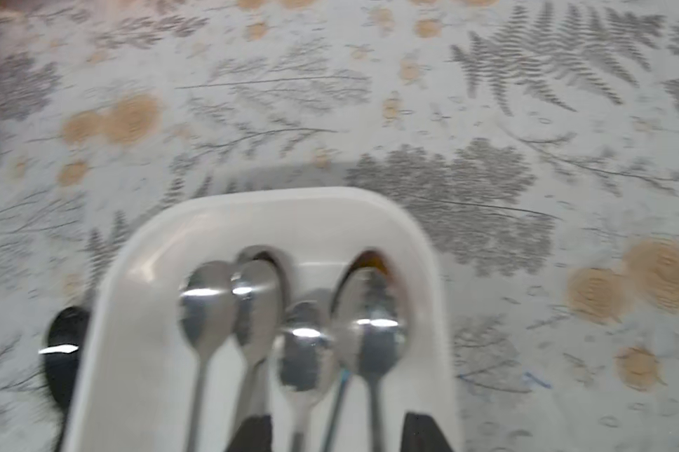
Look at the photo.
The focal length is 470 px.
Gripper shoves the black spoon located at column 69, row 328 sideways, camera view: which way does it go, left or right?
Left.
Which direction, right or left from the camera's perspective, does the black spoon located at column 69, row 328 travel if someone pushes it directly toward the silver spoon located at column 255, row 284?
Right.
